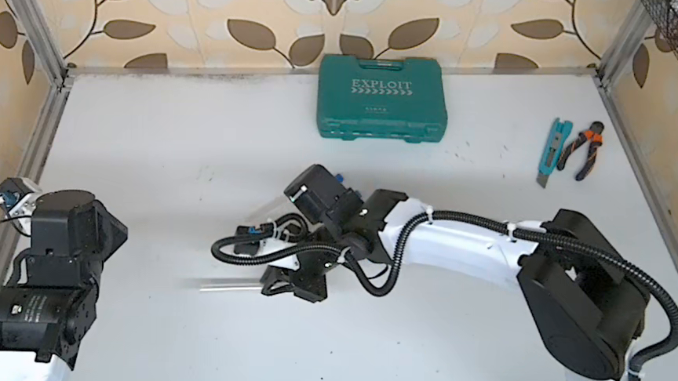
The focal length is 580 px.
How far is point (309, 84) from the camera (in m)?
1.211
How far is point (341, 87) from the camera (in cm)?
116.4
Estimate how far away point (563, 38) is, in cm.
119.7
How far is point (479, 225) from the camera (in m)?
0.571
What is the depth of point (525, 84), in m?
1.211
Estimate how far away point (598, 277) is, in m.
0.535
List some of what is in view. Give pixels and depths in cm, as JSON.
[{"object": "green plastic tool case", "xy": [402, 97], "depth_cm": 112.5}, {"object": "teal utility knife", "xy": [552, 145], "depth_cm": 109.5}]
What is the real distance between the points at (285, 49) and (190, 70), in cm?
21.1
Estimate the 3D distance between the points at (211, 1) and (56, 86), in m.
0.417
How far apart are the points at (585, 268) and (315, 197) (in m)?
0.311
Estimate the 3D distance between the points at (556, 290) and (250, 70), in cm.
87.2
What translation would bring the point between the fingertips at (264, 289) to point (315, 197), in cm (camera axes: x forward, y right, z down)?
-13.0, 7.1, -15.1
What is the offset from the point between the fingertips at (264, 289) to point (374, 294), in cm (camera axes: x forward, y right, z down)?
-22.9, 13.3, -5.8
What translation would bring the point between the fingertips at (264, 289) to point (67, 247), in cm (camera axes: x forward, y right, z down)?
-30.7, -16.9, -12.5
